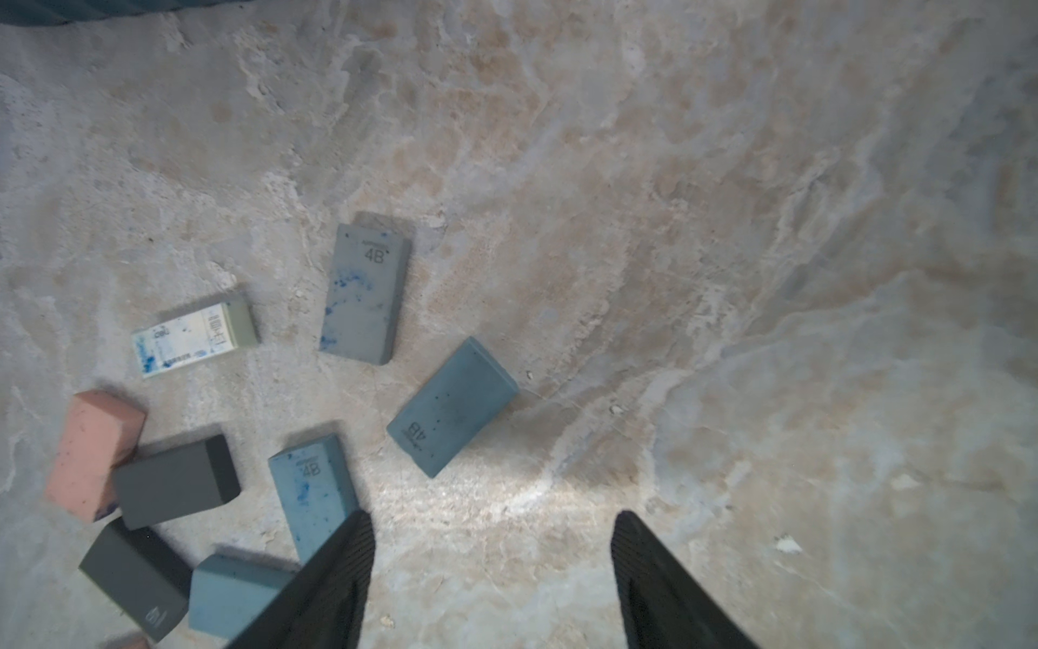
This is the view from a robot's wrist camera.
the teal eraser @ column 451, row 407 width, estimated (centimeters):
2.5
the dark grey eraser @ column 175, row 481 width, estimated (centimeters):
2.5
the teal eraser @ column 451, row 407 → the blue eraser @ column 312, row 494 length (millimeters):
62
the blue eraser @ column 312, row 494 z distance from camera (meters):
0.137
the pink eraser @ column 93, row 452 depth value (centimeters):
14.6
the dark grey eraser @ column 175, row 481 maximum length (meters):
0.047
